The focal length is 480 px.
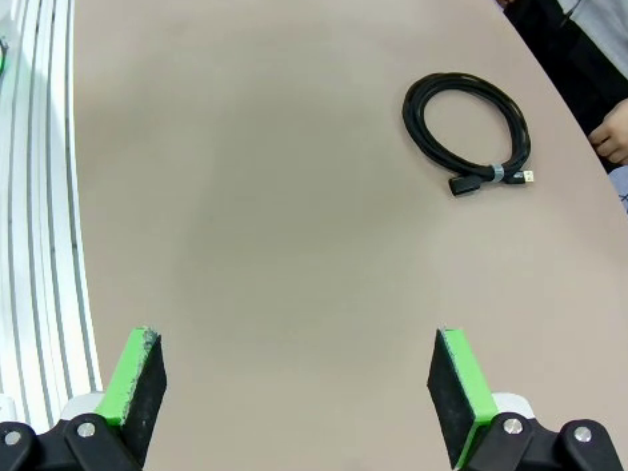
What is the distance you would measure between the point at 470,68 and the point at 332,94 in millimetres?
194

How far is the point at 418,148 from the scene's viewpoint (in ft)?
1.628

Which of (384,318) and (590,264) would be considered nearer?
(384,318)

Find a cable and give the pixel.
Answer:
(470, 134)

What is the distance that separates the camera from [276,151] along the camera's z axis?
471 mm

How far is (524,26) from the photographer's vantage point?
2.576ft

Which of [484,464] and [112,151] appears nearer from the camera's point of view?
[484,464]

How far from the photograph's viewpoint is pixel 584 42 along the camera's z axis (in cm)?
65.0

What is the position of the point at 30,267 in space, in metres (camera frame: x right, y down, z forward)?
(-0.354, 0.043, 0.529)

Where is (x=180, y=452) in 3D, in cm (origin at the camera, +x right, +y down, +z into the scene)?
(-10.3, 17.3, 34.4)

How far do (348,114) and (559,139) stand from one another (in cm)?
27.0

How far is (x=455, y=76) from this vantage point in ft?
1.760

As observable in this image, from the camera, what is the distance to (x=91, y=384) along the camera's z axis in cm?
48.3

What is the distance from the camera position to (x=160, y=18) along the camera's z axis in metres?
0.535

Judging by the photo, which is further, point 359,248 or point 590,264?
point 590,264

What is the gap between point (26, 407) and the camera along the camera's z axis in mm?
457

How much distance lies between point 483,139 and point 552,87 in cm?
17.2

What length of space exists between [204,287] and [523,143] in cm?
37.6
